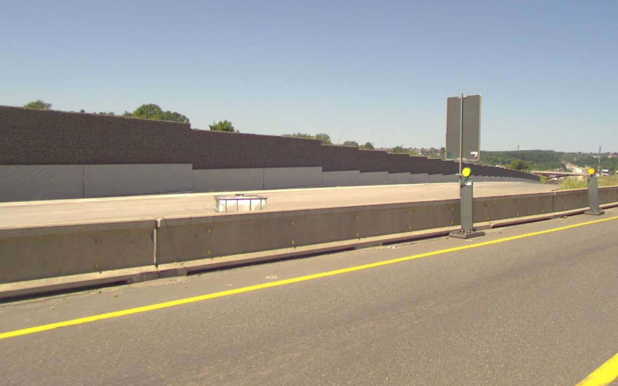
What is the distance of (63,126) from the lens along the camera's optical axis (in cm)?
2724

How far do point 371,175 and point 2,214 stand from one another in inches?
2034

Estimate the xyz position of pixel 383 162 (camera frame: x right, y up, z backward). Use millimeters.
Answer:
(10936, 4369, -68429)

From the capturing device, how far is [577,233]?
33.9ft

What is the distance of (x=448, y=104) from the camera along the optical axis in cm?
1520

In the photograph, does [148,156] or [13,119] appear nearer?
[13,119]

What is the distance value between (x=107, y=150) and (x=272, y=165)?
707 inches

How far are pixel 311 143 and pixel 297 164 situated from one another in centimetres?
348

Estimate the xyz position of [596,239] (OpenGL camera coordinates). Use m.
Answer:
(5.94, -0.92, -9.57)

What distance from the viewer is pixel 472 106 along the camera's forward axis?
14.6 meters

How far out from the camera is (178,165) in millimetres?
34761

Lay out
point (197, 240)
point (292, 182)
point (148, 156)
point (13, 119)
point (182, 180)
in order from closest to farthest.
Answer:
point (197, 240), point (13, 119), point (148, 156), point (182, 180), point (292, 182)

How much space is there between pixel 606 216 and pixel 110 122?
90.0 feet

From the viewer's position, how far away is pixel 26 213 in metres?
17.2

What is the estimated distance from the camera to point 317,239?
319 inches

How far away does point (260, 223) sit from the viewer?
7.35 metres

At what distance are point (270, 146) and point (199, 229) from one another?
126 ft

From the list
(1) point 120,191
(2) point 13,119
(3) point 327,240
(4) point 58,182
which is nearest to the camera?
(3) point 327,240

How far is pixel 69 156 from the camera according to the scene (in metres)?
27.8

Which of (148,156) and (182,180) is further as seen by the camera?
(182,180)

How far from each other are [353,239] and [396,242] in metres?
1.19

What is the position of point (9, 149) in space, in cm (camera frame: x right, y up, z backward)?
(-1595, 224, -2495)

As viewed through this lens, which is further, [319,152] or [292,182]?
[319,152]
